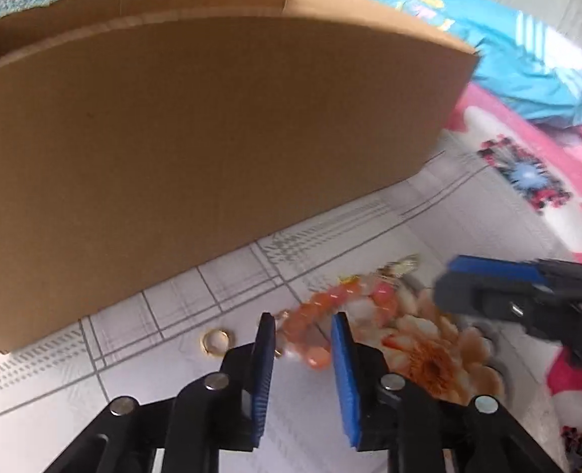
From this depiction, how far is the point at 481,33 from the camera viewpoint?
442 mm

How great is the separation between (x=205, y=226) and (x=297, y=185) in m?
0.05

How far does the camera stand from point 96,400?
94mm

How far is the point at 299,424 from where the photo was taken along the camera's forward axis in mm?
109

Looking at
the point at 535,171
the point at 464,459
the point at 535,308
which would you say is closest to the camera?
the point at 464,459

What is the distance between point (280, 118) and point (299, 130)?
13mm

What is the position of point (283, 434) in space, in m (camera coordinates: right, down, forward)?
(-0.003, 0.079, 0.105)

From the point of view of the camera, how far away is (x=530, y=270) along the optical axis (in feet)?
0.40

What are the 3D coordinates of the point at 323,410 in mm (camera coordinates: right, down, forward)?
(13, 73, 114)

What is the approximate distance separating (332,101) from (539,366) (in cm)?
20.5

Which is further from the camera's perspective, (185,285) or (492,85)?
(492,85)

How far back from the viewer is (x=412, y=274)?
0.557 feet

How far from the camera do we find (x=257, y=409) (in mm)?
70

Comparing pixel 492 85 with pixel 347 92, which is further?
pixel 492 85

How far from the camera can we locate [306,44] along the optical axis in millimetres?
79

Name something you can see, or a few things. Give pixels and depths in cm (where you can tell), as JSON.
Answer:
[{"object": "cardboard box", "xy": [178, 153], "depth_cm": 8.7}, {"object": "floral tablecloth", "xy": [47, 394]}, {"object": "orange bead bracelet", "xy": [324, 314]}]

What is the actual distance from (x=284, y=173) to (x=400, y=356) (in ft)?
0.33

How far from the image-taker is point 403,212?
20.2 cm
